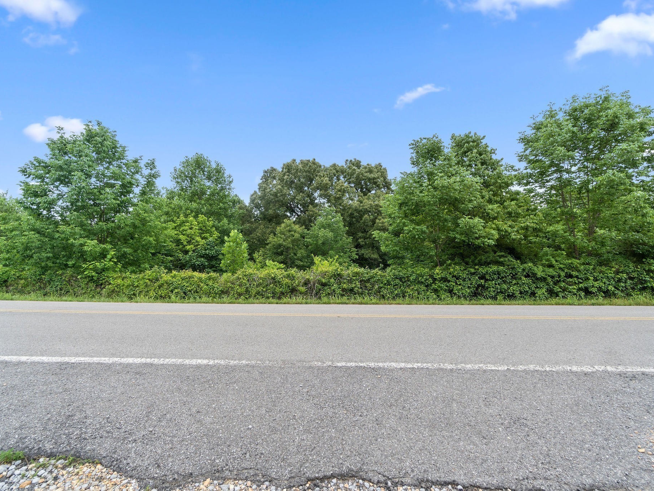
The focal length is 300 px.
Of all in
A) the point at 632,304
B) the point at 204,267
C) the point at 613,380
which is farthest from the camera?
the point at 204,267

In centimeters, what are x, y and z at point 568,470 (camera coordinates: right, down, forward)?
(155, 143, 188)

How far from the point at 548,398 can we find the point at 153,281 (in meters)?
12.6

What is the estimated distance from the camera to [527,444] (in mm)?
2134

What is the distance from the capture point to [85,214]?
1424cm

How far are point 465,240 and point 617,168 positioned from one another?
6779 millimetres

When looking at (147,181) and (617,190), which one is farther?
(147,181)

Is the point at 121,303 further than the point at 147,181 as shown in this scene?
No

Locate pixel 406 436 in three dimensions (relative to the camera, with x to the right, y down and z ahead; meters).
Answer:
(0.60, 1.43, 2.26)

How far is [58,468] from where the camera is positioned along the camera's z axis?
204cm

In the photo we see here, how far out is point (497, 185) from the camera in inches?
559

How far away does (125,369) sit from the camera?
12.1ft

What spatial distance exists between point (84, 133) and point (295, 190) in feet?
77.6

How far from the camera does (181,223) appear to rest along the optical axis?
29351 mm

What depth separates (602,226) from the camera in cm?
1135

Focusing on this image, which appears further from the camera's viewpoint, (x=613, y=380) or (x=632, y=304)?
(x=632, y=304)

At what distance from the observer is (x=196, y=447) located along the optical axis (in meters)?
2.20

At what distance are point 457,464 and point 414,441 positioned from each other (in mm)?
320

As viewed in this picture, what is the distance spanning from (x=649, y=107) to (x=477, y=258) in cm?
982

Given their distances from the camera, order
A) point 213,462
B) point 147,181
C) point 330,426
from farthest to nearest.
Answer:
1. point 147,181
2. point 330,426
3. point 213,462

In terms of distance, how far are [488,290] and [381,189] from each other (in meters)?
27.3

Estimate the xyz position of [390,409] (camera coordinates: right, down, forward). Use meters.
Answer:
(0.56, 1.44, 2.65)

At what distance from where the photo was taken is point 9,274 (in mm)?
13529
